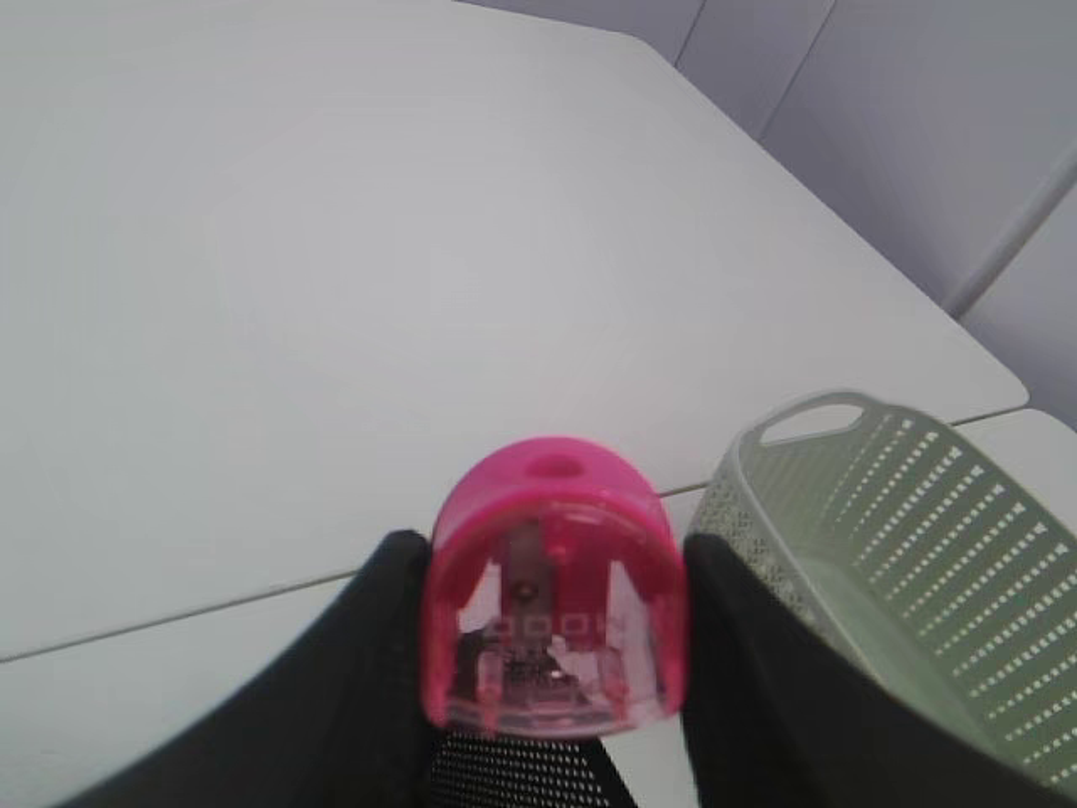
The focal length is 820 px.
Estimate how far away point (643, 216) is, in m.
0.632
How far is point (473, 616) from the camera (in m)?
0.107
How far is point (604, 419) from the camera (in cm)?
42.9
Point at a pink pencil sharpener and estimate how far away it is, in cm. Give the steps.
Position in the image: (556, 601)
Edges: (553, 438), (553, 736)
Span in pixels = 736 - 438 = 298 px
Actual span ≈ 4.0 cm
Distance from the camera = focal length × actual span / span in pixels = 820 × 4.0 / 298 = 11.0 cm
